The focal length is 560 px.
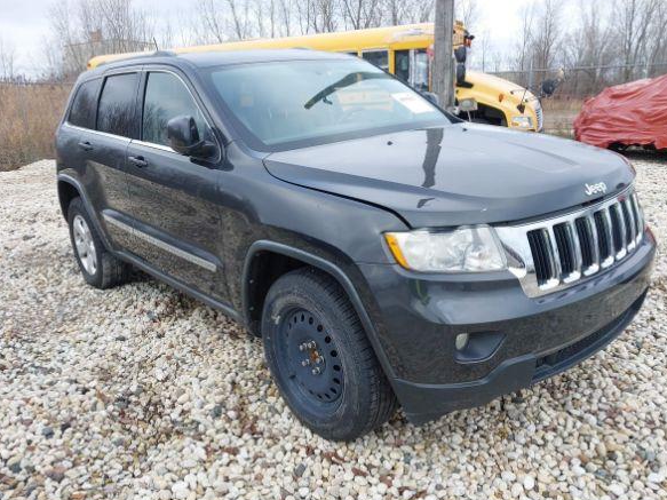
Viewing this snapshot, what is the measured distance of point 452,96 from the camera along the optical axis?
23.3ft

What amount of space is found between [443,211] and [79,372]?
2585 millimetres

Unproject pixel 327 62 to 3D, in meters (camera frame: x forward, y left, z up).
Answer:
(3.73, 0.04, 1.26)

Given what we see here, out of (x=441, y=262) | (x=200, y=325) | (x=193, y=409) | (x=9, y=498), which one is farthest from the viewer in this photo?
(x=200, y=325)

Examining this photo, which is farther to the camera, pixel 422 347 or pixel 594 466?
pixel 594 466

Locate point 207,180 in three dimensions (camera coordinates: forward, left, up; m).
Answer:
(2.94, 0.67, 0.37)

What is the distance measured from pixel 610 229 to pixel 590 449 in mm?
1024

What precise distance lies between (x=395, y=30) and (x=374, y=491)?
10.2 metres

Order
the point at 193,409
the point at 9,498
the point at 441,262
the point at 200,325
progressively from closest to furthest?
the point at 441,262, the point at 9,498, the point at 193,409, the point at 200,325

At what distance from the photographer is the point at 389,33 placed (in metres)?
11.0

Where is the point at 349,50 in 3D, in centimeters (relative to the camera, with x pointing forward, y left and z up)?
(1141, -33, 407)

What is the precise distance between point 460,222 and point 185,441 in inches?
69.8

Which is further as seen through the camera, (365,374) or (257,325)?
(257,325)

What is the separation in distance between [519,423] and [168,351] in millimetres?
2216

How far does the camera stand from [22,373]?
347 cm

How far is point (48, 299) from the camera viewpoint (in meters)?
4.72

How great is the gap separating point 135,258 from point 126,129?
91 centimetres

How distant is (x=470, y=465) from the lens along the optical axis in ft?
8.31

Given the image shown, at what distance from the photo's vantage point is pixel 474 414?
285 cm

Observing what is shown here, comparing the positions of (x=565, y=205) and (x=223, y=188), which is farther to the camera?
(x=223, y=188)

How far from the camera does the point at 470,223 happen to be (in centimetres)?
208

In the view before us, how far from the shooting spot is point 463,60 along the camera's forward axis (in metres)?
9.20

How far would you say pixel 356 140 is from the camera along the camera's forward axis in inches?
118
